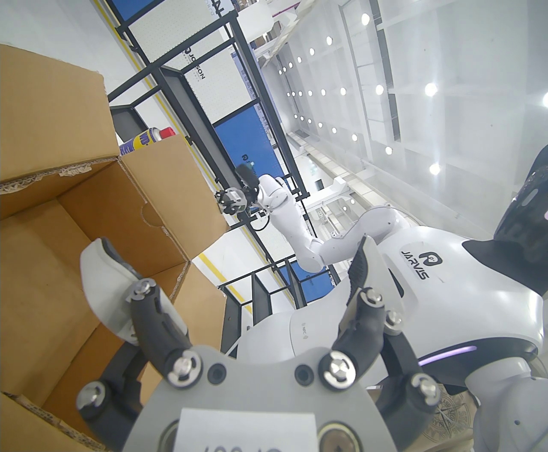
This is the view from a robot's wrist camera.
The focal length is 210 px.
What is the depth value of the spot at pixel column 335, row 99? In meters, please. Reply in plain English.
Around 6.3 m.
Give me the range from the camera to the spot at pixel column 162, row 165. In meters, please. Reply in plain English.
0.4 m.
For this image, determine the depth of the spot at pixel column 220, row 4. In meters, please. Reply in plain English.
Depth: 2.1 m.
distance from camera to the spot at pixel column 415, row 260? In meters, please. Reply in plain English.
Somewhere near 0.4 m.
